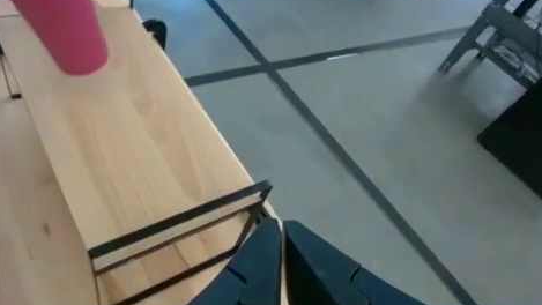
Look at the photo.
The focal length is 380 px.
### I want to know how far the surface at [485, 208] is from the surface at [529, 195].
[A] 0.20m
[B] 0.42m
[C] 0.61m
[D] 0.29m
[B]

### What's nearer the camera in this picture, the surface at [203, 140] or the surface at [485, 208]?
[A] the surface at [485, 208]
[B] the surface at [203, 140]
[B]

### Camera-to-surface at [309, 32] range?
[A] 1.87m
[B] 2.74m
[B]

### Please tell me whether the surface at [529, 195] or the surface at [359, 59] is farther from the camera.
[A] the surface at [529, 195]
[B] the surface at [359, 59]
[B]

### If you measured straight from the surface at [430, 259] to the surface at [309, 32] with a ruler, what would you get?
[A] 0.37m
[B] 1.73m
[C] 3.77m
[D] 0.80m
[B]

